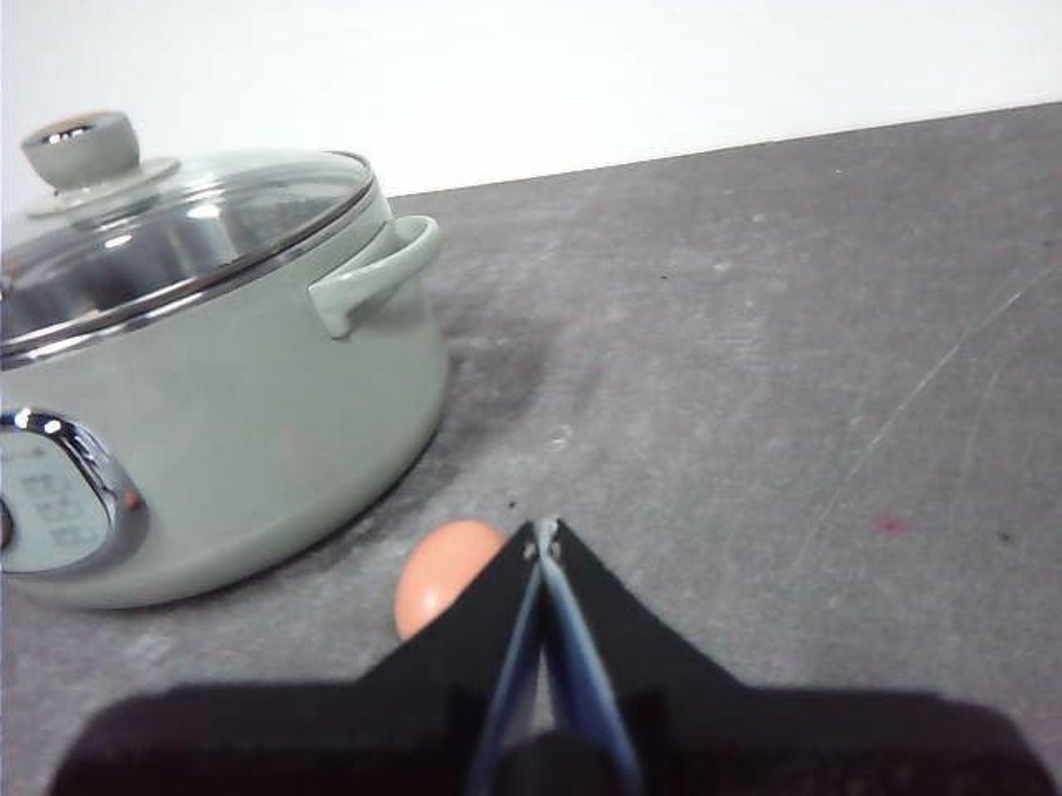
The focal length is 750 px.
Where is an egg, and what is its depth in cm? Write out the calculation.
Pixel: (458, 548)
Edges: (395, 619), (481, 522)
Apparent size = sqrt((481 - 395)^2 + (619 - 522)^2) = 130 px
Physical size: about 4.6 cm
Distance from the camera = focal length * physical size / apparent size = 750 * 4.6 / 130 = 26.5 cm
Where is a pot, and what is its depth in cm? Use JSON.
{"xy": [223, 355], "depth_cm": 28.0}
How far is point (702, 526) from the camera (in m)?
0.306
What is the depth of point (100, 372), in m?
0.262
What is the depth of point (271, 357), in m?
0.292
